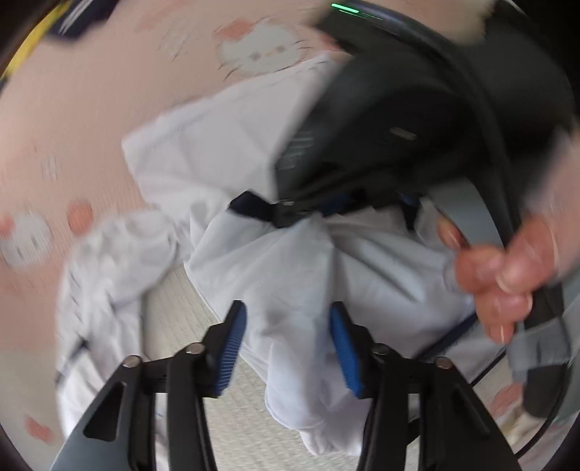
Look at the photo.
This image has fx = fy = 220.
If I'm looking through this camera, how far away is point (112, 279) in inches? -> approx. 6.4 inches
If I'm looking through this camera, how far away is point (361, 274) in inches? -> approx. 4.8 inches
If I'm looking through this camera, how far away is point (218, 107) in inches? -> approx. 10.6 inches
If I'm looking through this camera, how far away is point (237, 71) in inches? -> approx. 11.1 inches
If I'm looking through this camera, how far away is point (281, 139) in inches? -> approx. 8.7 inches
